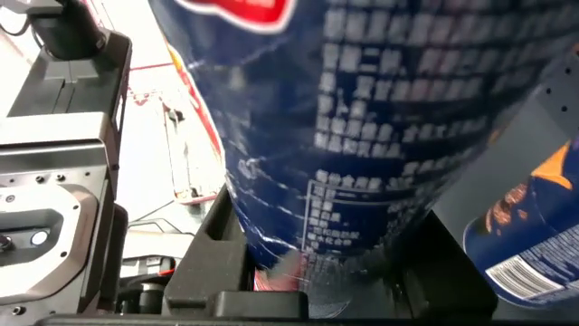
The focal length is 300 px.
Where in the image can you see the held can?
[363,136]

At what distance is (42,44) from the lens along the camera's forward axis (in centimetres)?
46.3
